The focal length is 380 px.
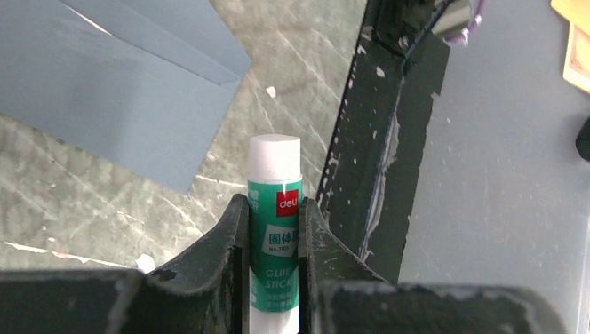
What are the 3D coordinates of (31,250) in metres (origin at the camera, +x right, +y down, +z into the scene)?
(-0.175, 0.056, 0.254)

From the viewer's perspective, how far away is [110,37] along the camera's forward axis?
281 millimetres

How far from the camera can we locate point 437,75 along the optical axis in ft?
1.463

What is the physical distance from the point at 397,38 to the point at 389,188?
0.531 feet

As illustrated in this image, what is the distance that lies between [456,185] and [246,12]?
30.7 centimetres

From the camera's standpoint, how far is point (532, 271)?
20.74 inches

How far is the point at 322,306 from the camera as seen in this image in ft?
0.108

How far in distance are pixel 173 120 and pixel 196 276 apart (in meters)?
0.245

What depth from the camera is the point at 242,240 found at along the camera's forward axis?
99 mm

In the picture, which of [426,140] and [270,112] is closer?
[270,112]

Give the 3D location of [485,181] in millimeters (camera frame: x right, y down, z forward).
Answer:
(241, 19, 483)

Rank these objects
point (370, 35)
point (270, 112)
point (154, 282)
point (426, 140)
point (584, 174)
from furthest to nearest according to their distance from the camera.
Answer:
point (584, 174) > point (426, 140) > point (370, 35) > point (270, 112) > point (154, 282)

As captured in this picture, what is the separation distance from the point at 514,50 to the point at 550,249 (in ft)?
0.954

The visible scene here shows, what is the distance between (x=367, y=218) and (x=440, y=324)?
0.363 metres

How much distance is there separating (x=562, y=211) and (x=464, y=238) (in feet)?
0.754

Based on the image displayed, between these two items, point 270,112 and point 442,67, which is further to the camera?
point 442,67

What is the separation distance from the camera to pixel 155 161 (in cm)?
29.3

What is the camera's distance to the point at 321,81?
37.0 centimetres

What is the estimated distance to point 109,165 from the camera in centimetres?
27.9

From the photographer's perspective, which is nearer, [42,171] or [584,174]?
[42,171]

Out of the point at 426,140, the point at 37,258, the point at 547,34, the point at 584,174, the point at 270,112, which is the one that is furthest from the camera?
the point at 584,174

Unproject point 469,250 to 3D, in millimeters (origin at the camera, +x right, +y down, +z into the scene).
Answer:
(211, 100, 462)

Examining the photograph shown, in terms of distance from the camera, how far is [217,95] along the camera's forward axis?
1.047ft
